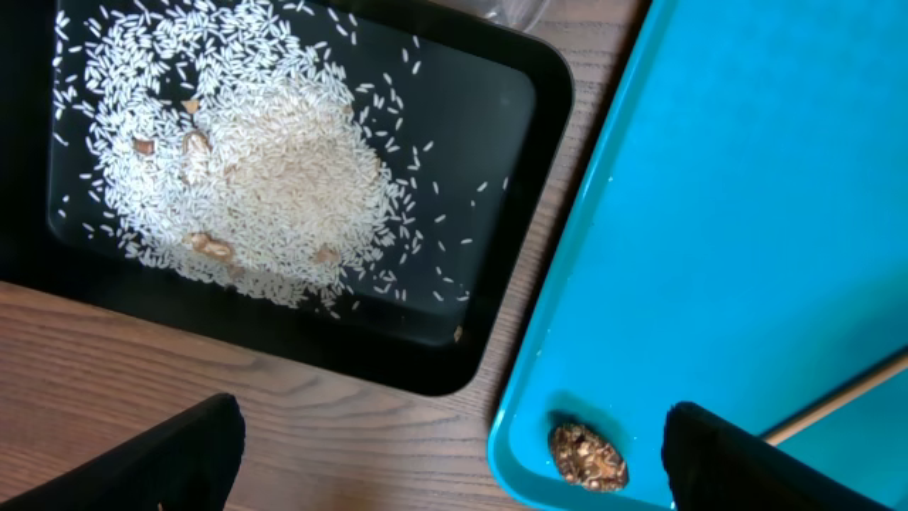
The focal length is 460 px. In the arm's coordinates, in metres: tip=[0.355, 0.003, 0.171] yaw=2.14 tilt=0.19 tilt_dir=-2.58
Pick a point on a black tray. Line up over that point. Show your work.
Black tray: at (490, 97)
Going straight down, the gripper lands at: (453, 235)
Offset right in the picture ≈ 0.018 m
Offset up in the picture ≈ 0.075 m
Picture right, in the arm's axes = (cos(yaw), sin(yaw)) = (cos(2.14), sin(2.14)) = (-0.539, 0.842)
Picture up, in the arm's axes = (-sin(yaw), cos(yaw)) = (-0.842, -0.539)
Move = offset right * picture right + offset up * picture up = 0.018 * (-0.539, 0.842) + 0.075 * (-0.842, -0.539) = (-0.073, -0.025) m
New position = tip + move = (0.355, 0.003) + (-0.073, -0.025) = (0.282, -0.022) m
Length of the move = sqrt((-0.073)^2 + (-0.025)^2) = 0.077 m
Lined up before the move (within 0.02 m)? 0.077 >= 0.02, so no
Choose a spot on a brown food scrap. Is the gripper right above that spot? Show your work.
Brown food scrap: at (590, 463)
Going straight down, the gripper lands at: (453, 235)
Offset right in the picture ≈ 0.084 m
Offset up in the picture ≈ -0.134 m
Picture right, in the arm's axes = (cos(yaw), sin(yaw)) = (cos(2.14), sin(2.14)) = (-0.539, 0.842)
Picture up, in the arm's axes = (-sin(yaw), cos(yaw)) = (-0.842, -0.539)
Move = offset right * picture right + offset up * picture up = 0.084 * (-0.539, 0.842) + (-0.134) * (-0.842, -0.539) = (0.068, 0.143) m
New position = tip + move = (0.355, 0.003) + (0.068, 0.143) = (0.423, 0.146) m
Length of the move = sqrt(0.068^2 + 0.143^2) = 0.158 m
Lined up (within 0.02 m)? 0.158 >= 0.02, so no
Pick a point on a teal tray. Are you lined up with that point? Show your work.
Teal tray: at (724, 304)
Going straight down, the gripper lands at: (453, 235)
Offset right in the picture ≈ 0.162 m
Offset up in the picture ≈ -0.041 m
Picture right, in the arm's axes = (cos(yaw), sin(yaw)) = (cos(2.14), sin(2.14)) = (-0.539, 0.842)
Picture up, in the arm's axes = (-sin(yaw), cos(yaw)) = (-0.842, -0.539)
Move = offset right * picture right + offset up * picture up = 0.162 * (-0.539, 0.842) + (-0.041) * (-0.842, -0.539) = (-0.053, 0.159) m
New position = tip + move = (0.355, 0.003) + (-0.053, 0.159) = (0.302, 0.162) m
Length of the move = sqrt((-0.053)^2 + 0.159^2) = 0.168 m
Lined up (within 0.02 m)? 0.168 >= 0.02, so no
